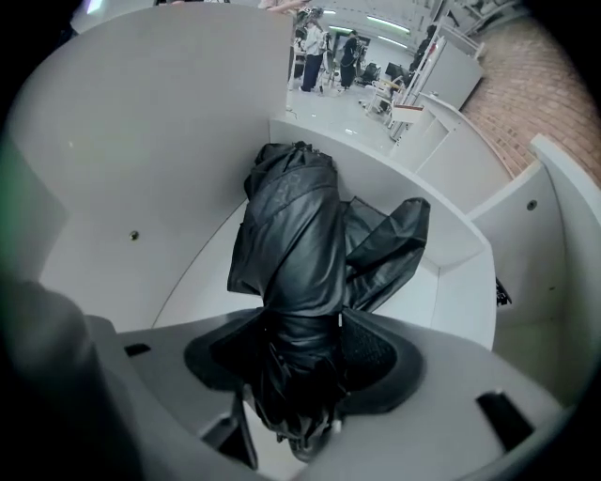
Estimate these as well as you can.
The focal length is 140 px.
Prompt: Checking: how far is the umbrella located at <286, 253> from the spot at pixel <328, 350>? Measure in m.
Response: About 0.073m, straight-line.

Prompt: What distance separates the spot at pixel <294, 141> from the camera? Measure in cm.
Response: Roughly 12.8cm from the viewpoint.

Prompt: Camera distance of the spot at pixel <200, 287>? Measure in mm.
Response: Its depth is about 126mm.

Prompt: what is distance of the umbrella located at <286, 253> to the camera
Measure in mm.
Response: Approximately 92mm.

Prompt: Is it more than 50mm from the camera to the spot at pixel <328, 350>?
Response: yes

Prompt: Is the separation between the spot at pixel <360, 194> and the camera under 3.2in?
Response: no

